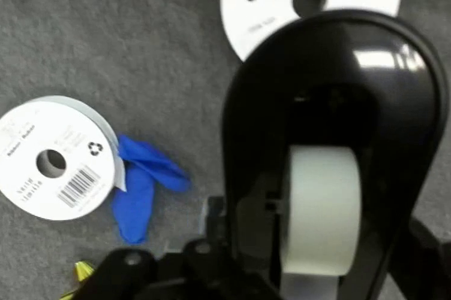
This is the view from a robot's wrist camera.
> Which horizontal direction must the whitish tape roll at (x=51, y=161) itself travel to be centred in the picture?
right
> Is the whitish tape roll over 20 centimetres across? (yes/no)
No
